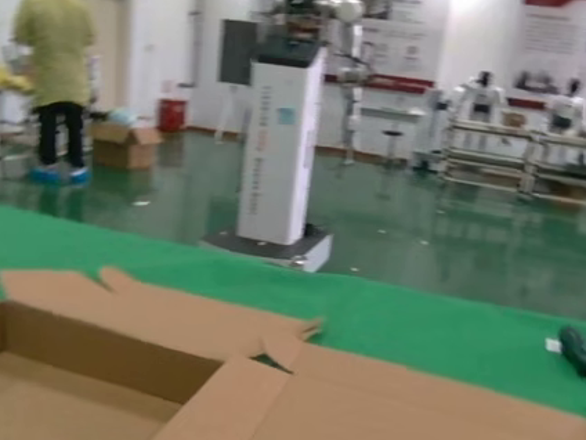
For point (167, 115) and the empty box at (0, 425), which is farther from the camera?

Point (167, 115), it's more distant.

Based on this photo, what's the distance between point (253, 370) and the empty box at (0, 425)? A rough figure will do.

Close to 20 centimetres.

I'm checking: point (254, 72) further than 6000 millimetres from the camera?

No.

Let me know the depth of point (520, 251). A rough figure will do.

I'd say 399 centimetres.

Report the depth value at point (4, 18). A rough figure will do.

I'd say 540 centimetres.

